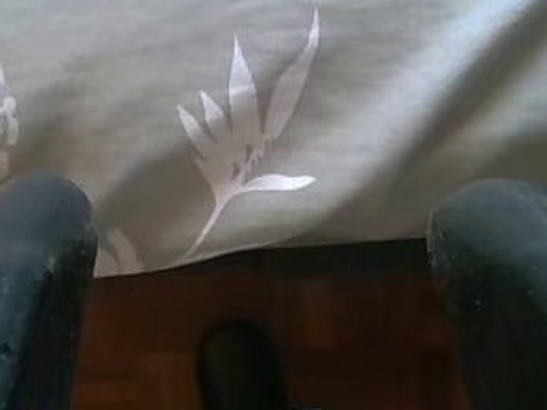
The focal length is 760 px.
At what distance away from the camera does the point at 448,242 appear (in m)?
0.101

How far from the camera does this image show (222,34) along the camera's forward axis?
0.221 m

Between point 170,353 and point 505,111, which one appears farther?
point 170,353

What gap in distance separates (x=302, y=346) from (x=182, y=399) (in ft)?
0.401

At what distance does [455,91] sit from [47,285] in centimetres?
17.5

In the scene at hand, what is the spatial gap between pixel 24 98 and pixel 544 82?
0.156 m

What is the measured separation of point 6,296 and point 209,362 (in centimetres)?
60.9

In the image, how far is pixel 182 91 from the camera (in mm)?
224

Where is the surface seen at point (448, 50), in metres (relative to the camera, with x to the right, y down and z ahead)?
(0.051, -0.046, 0.222)

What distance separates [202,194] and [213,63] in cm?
4.3

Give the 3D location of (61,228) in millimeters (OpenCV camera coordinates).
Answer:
(-25, 3, 85)

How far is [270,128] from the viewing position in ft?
0.753

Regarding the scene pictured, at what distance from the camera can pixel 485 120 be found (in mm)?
226

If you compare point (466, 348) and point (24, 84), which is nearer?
point (466, 348)

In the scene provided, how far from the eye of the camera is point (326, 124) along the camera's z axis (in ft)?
0.751

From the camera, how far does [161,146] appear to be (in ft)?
0.754

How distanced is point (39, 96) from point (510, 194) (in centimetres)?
16.6

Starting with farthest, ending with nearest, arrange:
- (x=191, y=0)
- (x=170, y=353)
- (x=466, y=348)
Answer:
(x=170, y=353), (x=191, y=0), (x=466, y=348)

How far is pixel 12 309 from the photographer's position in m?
0.066

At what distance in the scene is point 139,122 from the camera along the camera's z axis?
0.226 metres

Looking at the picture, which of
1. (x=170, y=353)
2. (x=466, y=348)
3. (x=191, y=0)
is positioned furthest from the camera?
(x=170, y=353)

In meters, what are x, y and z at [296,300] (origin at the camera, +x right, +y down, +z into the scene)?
(0.020, 0.087, 0.686)
